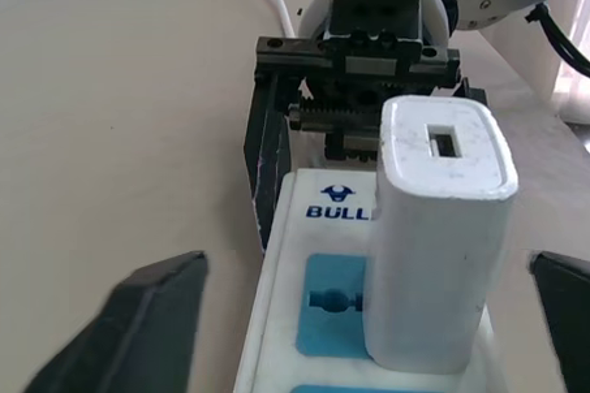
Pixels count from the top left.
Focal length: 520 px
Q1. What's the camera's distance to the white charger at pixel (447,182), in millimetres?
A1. 99 millimetres.

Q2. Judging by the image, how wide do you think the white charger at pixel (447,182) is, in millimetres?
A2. 26 millimetres.

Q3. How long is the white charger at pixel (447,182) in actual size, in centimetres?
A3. 6.6 centimetres.

